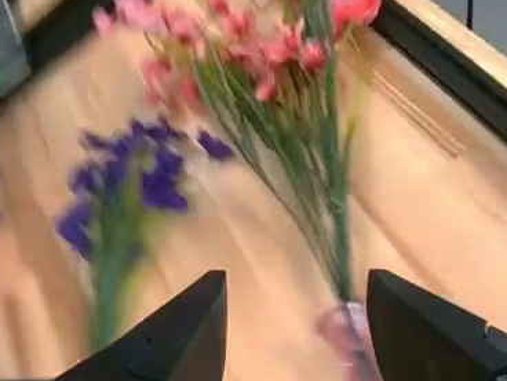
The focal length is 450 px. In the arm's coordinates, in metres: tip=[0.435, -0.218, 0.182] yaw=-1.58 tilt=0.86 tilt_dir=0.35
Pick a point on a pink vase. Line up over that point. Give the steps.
Pink vase: at (353, 377)
Going straight down, the gripper lands at: (397, 362)
Offset right in the picture ≈ -0.028 m
Offset up in the picture ≈ -0.007 m
Picture right, in the arm's axes = (cos(yaw), sin(yaw)) = (cos(-1.58), sin(-1.58)) = (-0.009, -1.000)
Picture up, in the arm's axes = (-sin(yaw), cos(yaw)) = (1.000, -0.009)
Move = offset right × picture right + offset up × picture up = -0.028 × (-0.009, -1.000) + (-0.007) × (1.000, -0.009) = (-0.007, 0.028) m
Goal = tip + move = (0.435, -0.218) + (-0.007, 0.028) = (0.428, -0.190) m
Distance to move = √((-0.007)² + 0.028²) = 0.029 m
Lined up already (within 0.02 m)? 0.029 ≥ 0.02, so no
